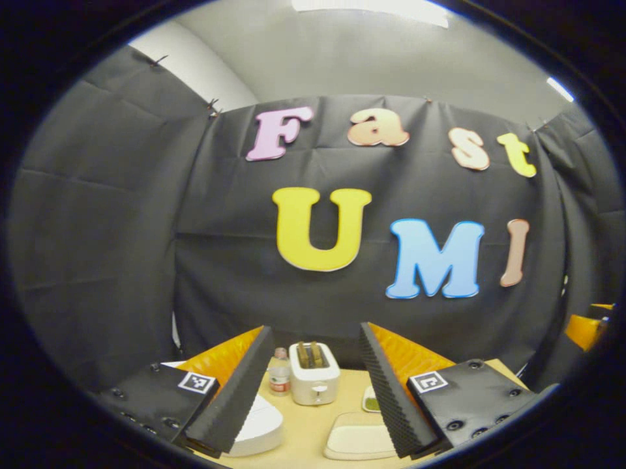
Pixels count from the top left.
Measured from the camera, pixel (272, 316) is 62 cm away.
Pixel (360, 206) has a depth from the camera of 58 cm.
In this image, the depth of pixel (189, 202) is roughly 74 cm.
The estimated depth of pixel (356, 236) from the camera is 58 cm.
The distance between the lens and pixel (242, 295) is 65 cm.
